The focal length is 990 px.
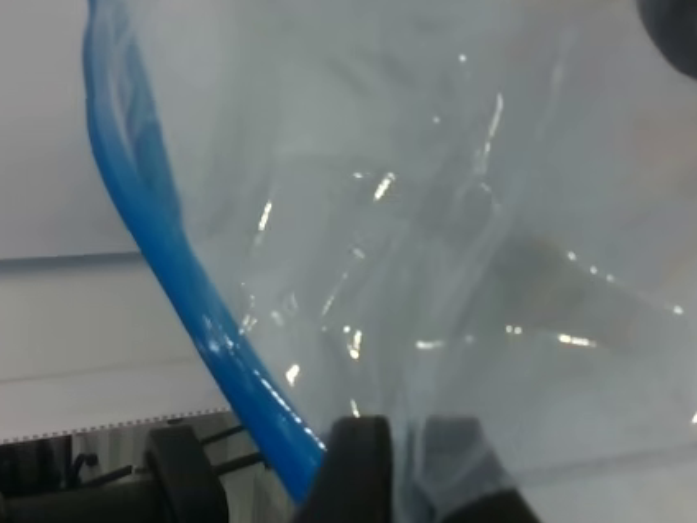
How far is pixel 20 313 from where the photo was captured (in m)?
1.389

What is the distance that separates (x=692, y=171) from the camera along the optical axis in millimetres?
270

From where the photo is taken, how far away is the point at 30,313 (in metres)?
1.394

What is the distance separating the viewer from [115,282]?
1.418 metres

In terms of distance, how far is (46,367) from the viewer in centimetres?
144.5

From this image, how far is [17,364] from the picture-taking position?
4.676ft

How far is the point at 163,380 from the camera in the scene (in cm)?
153.0

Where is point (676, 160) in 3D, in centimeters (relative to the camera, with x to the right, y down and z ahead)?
(9.1, -2.8, 27.3)

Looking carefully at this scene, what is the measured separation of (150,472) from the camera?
0.634 meters

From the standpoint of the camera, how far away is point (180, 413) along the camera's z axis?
156.5cm
